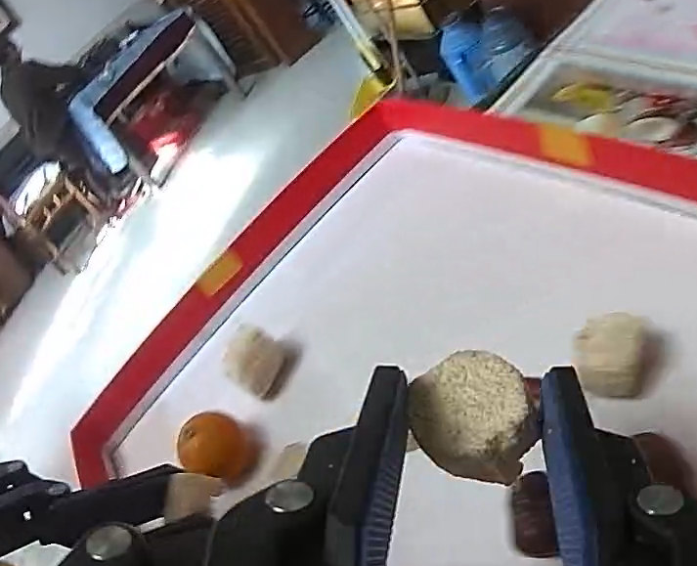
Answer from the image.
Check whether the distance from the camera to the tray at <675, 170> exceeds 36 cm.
nope

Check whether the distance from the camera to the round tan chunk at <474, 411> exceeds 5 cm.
yep

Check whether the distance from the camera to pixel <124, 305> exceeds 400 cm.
nope

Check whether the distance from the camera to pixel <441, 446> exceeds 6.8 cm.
yep

